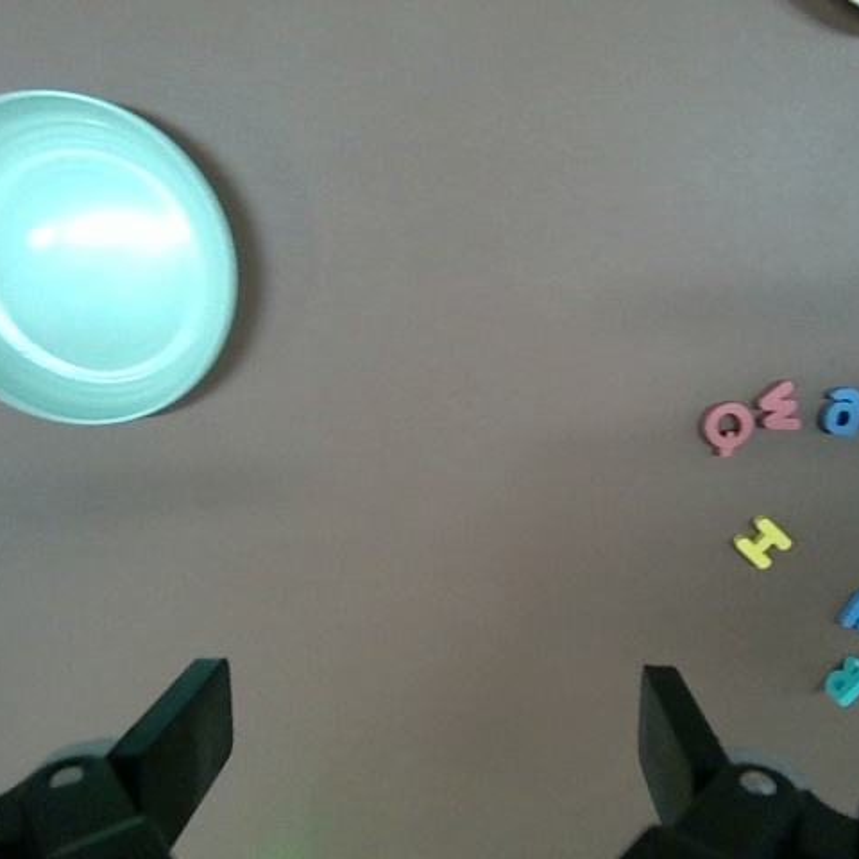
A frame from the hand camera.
can u tell if the pale green plate at (x=72, y=263) is left or right of gripper
left

Tell me how far the end effector's fingertips are from the pink Q-shaped letter at (x=720, y=437). Report lengths in cm. No need to be exact.
37

How deep is the pale green plate at (x=72, y=263) relative to the fingertips, in the gripper's pointing direction (cm)? No need to be exact.
29

In the wrist camera, up or down from the end effector centerline, how far is the pale green plate at (x=72, y=263) (cm)? No need to be exact. Count down as positive.
-15

